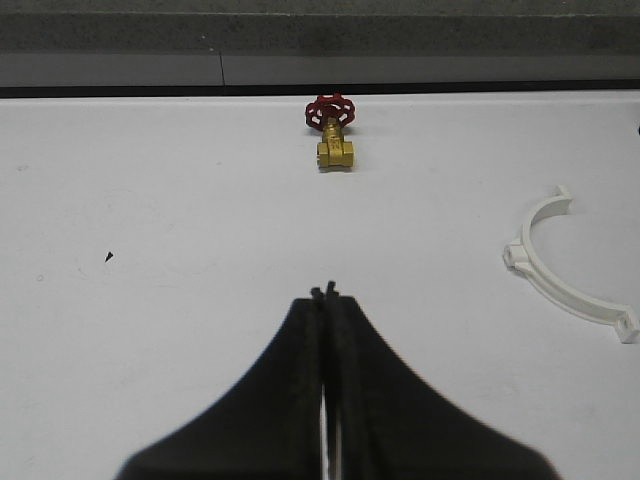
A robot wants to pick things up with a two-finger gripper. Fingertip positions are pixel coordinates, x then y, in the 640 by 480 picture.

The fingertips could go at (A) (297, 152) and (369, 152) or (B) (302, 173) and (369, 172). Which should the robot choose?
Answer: A

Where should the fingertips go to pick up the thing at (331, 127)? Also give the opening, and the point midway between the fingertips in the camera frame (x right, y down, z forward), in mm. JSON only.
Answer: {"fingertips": [[311, 140], [351, 136]], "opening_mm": 42, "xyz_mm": [11, -81, 500]}

